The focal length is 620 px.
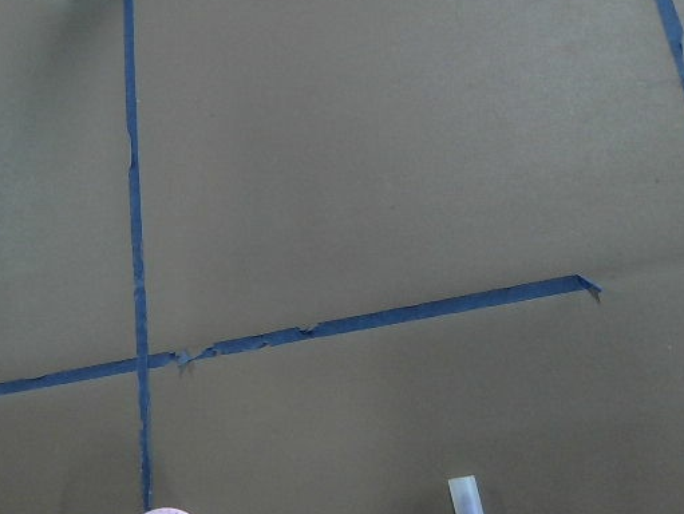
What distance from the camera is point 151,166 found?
495 mm

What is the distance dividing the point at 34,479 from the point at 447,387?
12.47 inches

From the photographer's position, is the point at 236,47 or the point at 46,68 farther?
the point at 46,68

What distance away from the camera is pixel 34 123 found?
54.6 centimetres

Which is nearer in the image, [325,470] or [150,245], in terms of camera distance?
[325,470]

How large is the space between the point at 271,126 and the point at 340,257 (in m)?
0.12

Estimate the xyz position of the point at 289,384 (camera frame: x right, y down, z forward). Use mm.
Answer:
(-35, 86, 415)

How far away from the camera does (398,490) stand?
1.240 ft

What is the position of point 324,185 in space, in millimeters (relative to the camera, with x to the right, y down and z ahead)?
(-13, -52, 446)

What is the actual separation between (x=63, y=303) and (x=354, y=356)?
24.6 cm

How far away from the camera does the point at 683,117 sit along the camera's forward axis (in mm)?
387

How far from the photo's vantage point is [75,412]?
458 millimetres

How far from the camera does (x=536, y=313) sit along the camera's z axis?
0.38m

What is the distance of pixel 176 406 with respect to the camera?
43.5 centimetres

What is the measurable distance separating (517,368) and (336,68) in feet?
0.83

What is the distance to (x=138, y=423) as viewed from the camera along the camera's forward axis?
17.33 inches

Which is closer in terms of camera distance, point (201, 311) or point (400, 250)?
point (400, 250)

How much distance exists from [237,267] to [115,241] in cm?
11.2

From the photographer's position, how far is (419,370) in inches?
15.47

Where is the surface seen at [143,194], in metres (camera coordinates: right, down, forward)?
(-0.159, -0.050, 0.490)

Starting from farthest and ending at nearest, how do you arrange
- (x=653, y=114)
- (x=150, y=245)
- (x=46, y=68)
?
(x=46, y=68)
(x=150, y=245)
(x=653, y=114)

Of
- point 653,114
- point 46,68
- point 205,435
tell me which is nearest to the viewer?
point 653,114

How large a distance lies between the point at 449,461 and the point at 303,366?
11.1 centimetres
